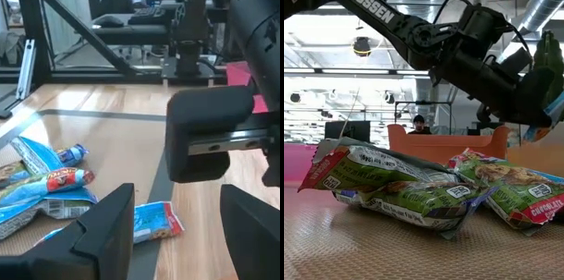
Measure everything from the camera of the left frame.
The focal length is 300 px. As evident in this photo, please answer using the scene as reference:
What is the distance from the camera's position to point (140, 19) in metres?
1.28

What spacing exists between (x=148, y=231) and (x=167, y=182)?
0.10m

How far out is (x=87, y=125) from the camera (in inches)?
21.61

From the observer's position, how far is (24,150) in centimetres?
39.2

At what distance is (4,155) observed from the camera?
1.497 ft

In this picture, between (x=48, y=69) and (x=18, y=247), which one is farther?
(x=48, y=69)

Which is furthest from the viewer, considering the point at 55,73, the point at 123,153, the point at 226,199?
the point at 55,73

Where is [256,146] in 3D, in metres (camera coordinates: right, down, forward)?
(0.065, 0.004, 0.166)

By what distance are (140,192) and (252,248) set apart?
11.29 inches

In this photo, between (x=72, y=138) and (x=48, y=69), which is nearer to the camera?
(x=72, y=138)

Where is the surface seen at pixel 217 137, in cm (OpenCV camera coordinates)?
(4.0, -0.1, 15.4)

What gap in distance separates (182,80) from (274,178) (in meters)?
0.59

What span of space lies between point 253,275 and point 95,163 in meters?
0.36

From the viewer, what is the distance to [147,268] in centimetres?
26.0

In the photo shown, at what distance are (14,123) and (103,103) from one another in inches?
7.21

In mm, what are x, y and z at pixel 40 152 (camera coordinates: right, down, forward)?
(-127, 17, 388)

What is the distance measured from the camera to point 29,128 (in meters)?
0.55

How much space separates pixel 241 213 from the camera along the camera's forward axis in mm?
84

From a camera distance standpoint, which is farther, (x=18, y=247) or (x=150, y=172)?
(x=150, y=172)

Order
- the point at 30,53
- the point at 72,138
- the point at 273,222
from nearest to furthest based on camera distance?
the point at 273,222, the point at 72,138, the point at 30,53

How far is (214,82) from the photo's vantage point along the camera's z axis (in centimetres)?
73.9

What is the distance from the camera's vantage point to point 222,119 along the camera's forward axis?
0.14 metres

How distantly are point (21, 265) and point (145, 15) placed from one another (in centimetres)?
137.0
